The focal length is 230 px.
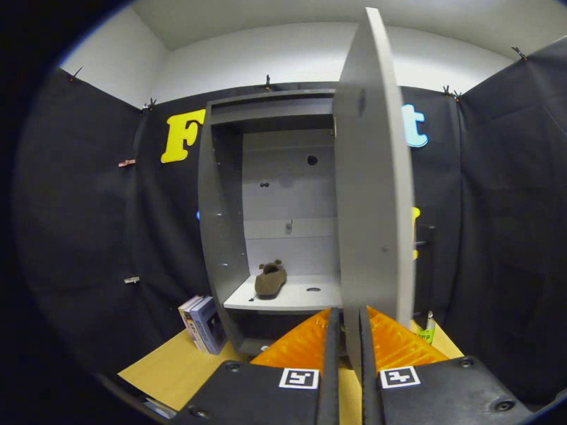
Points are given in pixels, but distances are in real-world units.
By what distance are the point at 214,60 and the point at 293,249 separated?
52.00 inches

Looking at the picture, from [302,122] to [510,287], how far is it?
3.329 ft

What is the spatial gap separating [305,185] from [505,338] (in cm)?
109.0

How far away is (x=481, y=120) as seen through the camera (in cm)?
64.5

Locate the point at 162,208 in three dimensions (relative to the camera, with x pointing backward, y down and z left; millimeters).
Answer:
(-1006, -21, 593)

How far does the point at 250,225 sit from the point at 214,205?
24.3 cm

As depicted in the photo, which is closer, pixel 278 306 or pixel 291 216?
pixel 278 306

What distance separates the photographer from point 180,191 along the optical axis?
0.999 meters

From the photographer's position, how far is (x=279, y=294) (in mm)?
612

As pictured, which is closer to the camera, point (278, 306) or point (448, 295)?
point (278, 306)

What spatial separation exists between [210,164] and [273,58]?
0.925 m

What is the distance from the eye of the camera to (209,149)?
0.572m

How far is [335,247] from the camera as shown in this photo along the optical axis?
780 millimetres

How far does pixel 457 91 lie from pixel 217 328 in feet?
5.585

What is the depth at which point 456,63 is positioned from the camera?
791mm

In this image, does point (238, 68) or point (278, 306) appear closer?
point (278, 306)

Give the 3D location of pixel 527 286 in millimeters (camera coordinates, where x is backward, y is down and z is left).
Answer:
(-419, 321, -814)

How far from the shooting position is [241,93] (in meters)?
0.978

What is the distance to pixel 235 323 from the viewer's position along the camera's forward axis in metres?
0.617

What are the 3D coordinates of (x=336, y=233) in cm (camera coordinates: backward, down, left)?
(-77.8, 8.4, -18.1)

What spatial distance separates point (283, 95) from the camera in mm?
507
